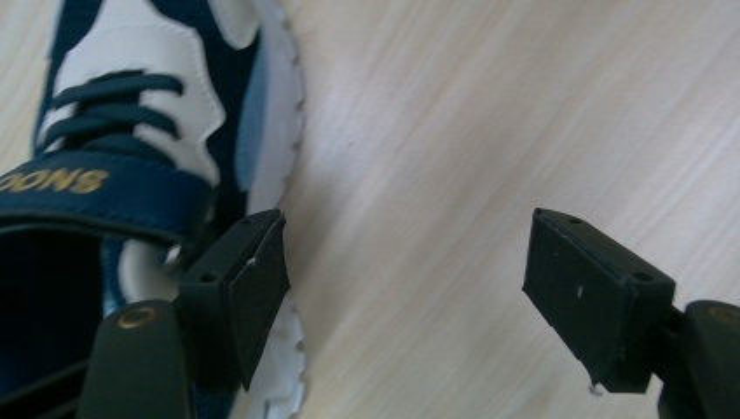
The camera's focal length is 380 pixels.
[request] Give the depth of the navy-and-white shoe located at <130, 149> relative to the camera.
[reply] 10.7 cm
[request] Need depth of pixel <30, 135> from the camera.
[reply] 18.1 cm
[request] So how far is pixel <30, 135> from the navy-and-white shoe located at <130, 149>?
[reply] 12.3 cm
[request] Distance from camera: which is greater, pixel <189, 117> or pixel <253, 336>?
[reply] pixel <189, 117>
[request] how far away is pixel <236, 88> from the camera in this shot
[reply] 13.1 cm
